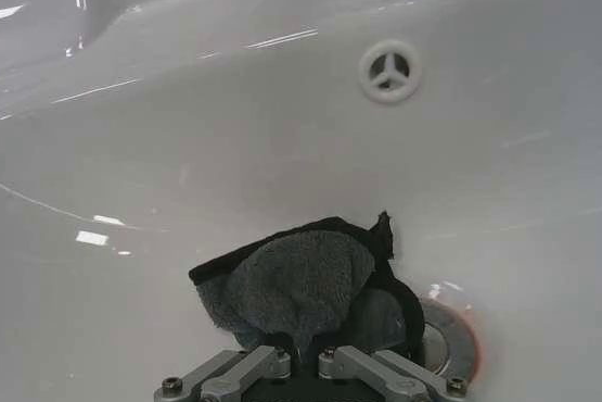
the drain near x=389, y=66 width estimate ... 0.027 m
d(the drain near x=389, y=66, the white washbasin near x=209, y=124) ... 0.096 m
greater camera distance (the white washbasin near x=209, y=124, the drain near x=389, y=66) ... the white washbasin
